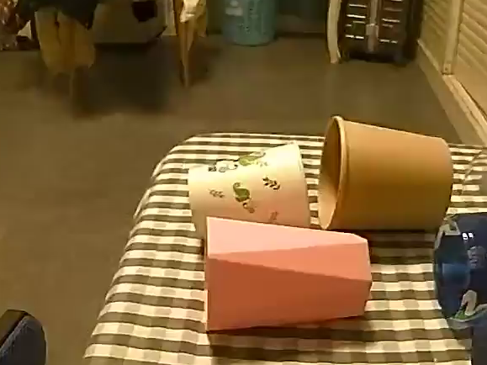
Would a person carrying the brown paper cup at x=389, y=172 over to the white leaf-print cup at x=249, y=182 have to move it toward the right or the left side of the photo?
Left
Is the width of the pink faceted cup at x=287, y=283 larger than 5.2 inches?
No
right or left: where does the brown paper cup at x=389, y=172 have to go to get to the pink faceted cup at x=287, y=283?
Left
